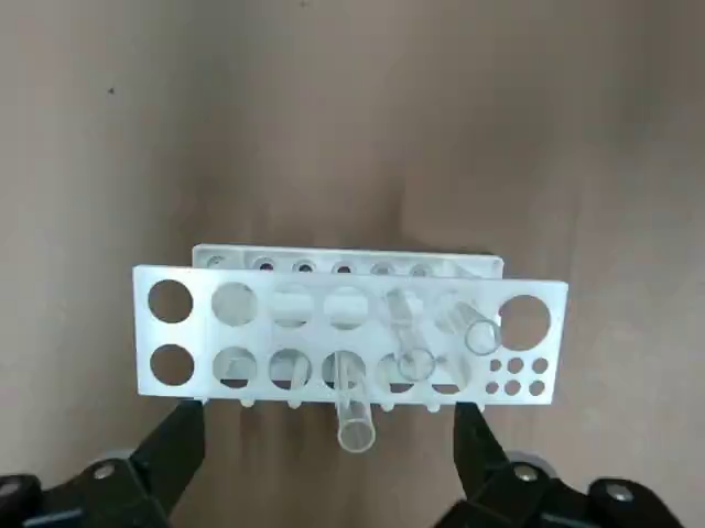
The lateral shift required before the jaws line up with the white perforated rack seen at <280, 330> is 3 cm to the left.
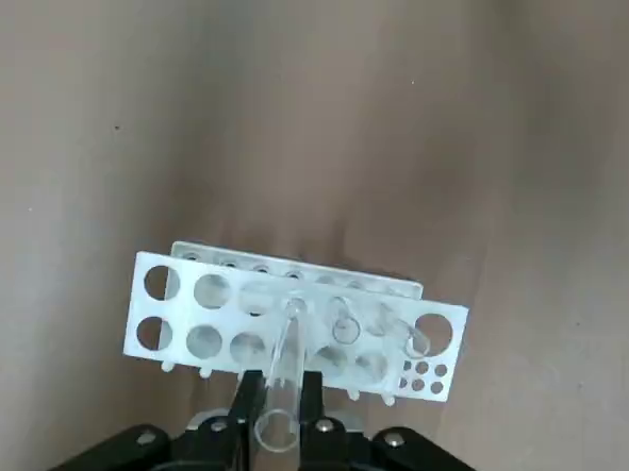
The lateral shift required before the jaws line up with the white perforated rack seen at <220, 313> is 5 cm to the left.
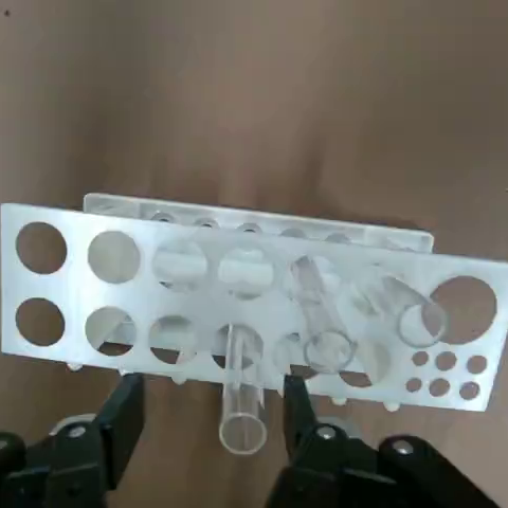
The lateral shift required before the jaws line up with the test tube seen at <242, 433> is 1 cm to the right.
